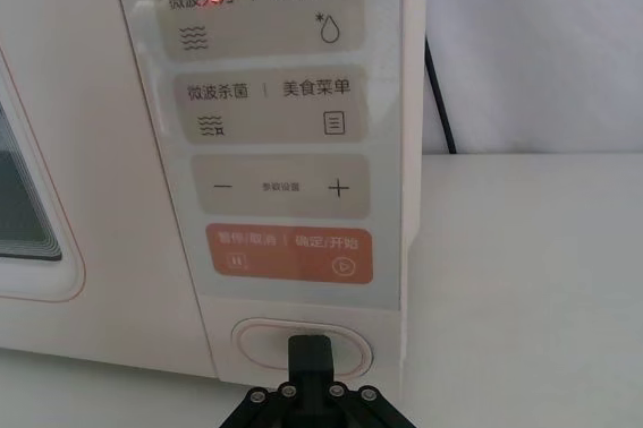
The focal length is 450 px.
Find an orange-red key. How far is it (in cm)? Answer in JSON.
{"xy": [289, 255], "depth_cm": 15.5}
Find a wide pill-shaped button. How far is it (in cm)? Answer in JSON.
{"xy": [261, 348], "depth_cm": 18.1}
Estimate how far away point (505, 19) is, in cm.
36.3
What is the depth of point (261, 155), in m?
0.14
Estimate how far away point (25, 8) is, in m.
0.14
